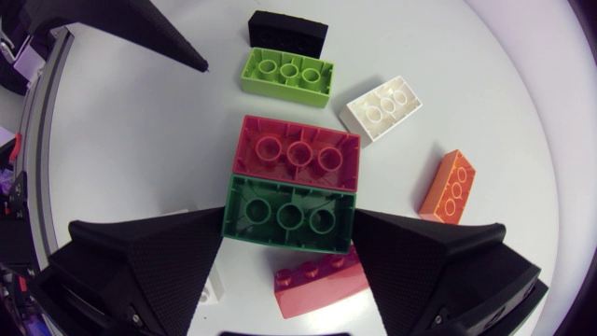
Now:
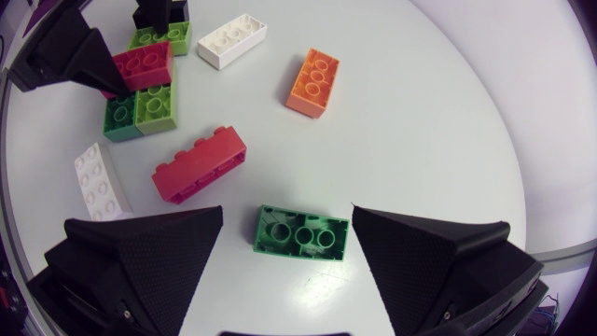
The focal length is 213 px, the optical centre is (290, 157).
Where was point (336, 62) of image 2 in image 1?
[473, 172]
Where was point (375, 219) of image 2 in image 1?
on the gripper
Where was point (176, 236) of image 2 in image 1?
on the gripper
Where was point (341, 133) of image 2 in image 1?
hidden
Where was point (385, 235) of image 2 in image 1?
on the gripper
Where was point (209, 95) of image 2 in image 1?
hidden
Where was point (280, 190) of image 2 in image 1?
hidden
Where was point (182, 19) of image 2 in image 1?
[319, 51]
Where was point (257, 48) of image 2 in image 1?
[402, 125]
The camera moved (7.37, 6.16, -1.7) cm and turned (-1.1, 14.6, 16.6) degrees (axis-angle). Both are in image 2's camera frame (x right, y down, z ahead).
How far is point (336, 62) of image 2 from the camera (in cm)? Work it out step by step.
In image 1: (473, 172)
Lens distortion: too large to triangulate
Estimated depth ≈ 18.7 cm
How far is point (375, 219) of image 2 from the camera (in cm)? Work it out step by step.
In image 1: it moves with the camera, so can't triangulate
Estimated depth ≈ 8.5 cm
